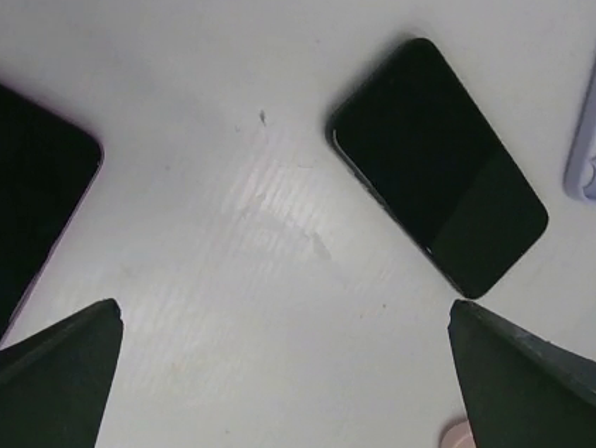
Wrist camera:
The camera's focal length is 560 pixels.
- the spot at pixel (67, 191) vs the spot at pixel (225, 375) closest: the spot at pixel (67, 191)
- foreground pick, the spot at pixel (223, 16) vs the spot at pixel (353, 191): the spot at pixel (223, 16)
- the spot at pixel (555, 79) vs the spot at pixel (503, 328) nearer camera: the spot at pixel (503, 328)
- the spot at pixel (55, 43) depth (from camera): 22.4 cm
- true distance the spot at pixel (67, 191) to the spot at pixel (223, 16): 10.1 cm
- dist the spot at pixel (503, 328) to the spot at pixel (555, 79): 23.5 cm
